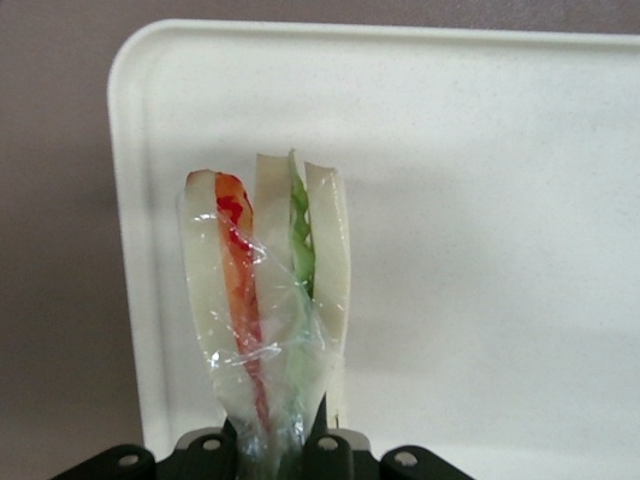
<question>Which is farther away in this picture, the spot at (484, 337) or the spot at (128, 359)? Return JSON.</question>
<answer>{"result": "spot at (128, 359)"}</answer>
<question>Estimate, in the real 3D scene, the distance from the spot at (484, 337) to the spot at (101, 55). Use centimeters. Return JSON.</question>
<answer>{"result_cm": 22.6}</answer>
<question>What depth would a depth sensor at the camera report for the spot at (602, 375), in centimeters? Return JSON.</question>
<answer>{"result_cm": 22.4}</answer>
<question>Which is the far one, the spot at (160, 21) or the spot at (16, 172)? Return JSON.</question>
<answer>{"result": "spot at (16, 172)"}</answer>
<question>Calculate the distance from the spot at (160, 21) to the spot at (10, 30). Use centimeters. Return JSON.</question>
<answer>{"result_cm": 7.9}</answer>
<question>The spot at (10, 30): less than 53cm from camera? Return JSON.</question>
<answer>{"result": true}</answer>
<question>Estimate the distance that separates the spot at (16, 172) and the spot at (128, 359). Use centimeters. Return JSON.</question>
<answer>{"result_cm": 11.8}</answer>
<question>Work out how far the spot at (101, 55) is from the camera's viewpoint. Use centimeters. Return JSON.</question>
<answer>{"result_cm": 21.9}</answer>
